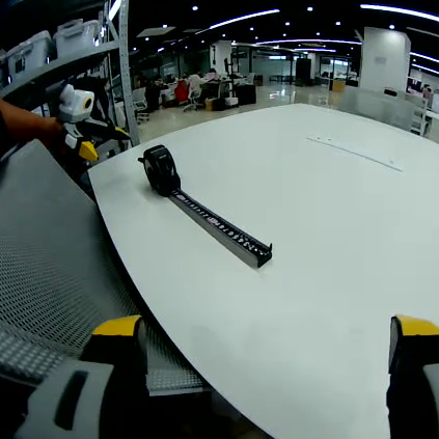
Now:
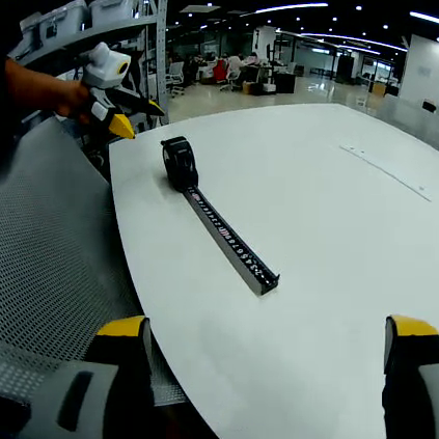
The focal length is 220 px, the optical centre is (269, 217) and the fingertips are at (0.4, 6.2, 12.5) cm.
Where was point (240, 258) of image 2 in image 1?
[232, 239]
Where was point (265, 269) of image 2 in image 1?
[257, 243]
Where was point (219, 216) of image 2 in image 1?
[206, 209]
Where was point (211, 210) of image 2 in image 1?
[197, 205]
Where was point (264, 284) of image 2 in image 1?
[259, 256]
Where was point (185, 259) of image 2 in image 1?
[178, 250]
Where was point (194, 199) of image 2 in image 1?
[179, 200]
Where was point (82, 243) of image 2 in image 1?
[76, 244]
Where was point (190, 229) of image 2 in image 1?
[178, 225]
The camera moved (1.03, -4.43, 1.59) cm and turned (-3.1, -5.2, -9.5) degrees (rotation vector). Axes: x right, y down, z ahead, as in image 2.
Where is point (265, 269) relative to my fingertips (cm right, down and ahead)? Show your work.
Same point in image 1: (257, 243)
Lens distortion: small
Corrected for the turn = (257, 243) rotated by (3.1, 5.2, 9.5) degrees = (274, 230)
Parallax in y = 230 − 269 = -39 px
Pixels from centre = 230 − 217 = 13 px
Depth = (focal length × move down − pixels from centre × move ahead) / parallax = (220 × (-4.43) − 13 × 1.59) / (-39) = (-974.6 − 20.67) / (-39) = -995.27 / (-39) = 25.5 cm
Right of the camera = (x − centre x) × depth / focal length = (265 − 269) × 25.5 / 220 = -0.5 cm
Down from the camera = (y − centre y) × depth / focal length = (269 − 217) × 25.5 / 220 = 6.0 cm
From the fingertips = (right, down, depth) − fingertips = (-0.5, 6.0, 25.5) − (0.4, 6.2, 12.5) = (-0.9, -0.2, 13.0) cm
If I closed now, would that point be between the fingertips? no
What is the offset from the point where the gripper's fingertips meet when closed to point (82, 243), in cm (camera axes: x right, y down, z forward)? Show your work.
Same point in image 1: (76, 244)
Lens distortion: too large to triangulate
Estimated depth ≈ 20.1 cm
Right of the camera ≈ -23.6 cm
Down from the camera ≈ 3.3 cm
From the fingertips = (right, down, depth) − fingertips = (-23.6, 3.3, 20.1) − (0.4, 6.2, 12.5) = (-24.0, -2.9, 7.6) cm
If I closed now, would that point be between the fingertips? no
